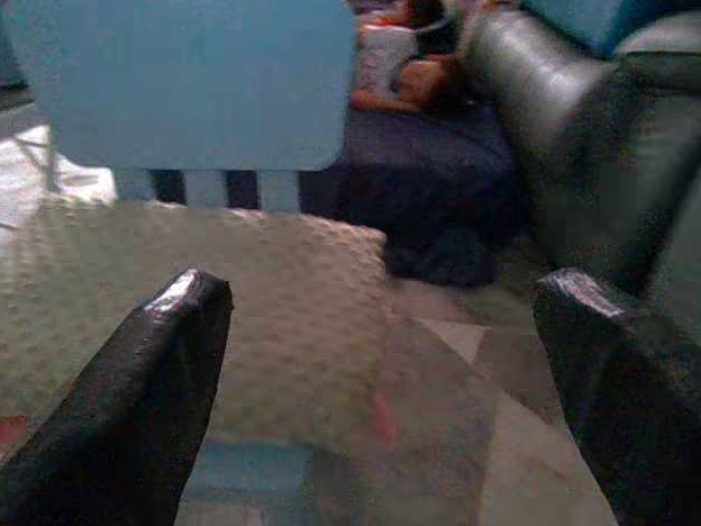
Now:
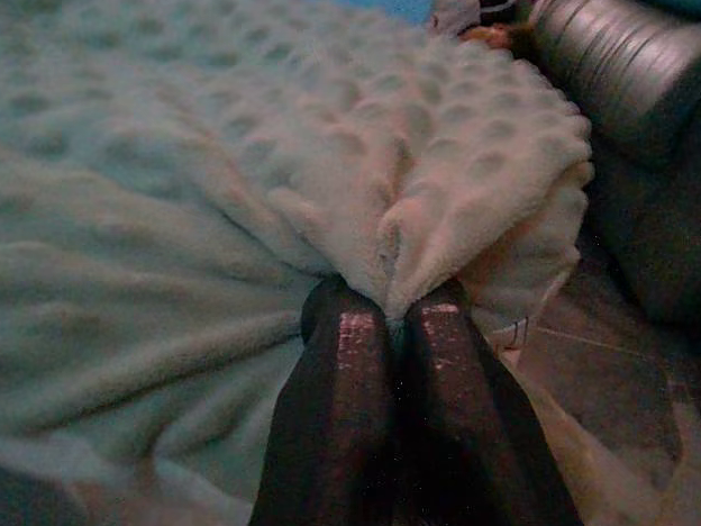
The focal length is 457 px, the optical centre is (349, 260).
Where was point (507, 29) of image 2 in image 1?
[440, 59]
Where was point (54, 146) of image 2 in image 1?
hidden
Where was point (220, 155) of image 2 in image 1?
hidden
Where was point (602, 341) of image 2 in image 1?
hidden
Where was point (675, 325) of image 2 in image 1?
hidden
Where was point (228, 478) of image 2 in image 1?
out of view
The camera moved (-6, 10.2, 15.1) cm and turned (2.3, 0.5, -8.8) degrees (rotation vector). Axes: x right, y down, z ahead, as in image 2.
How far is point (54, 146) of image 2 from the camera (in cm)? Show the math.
In image 1: hidden, so can't triangulate
Depth: about 11.7 cm
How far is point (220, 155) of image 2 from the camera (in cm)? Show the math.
In image 1: hidden, so can't triangulate
Depth: about 11.4 cm
